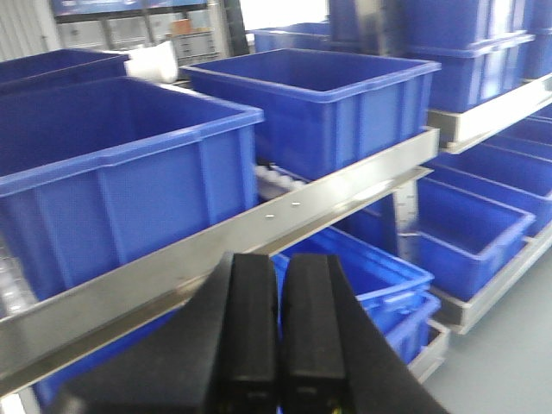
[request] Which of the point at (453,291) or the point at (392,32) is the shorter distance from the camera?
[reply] point at (392,32)
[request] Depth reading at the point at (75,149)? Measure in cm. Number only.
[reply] 90
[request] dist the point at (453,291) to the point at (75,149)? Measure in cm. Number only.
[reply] 107
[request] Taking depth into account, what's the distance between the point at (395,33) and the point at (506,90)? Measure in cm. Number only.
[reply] 37
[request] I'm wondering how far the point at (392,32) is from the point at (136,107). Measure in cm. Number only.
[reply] 64
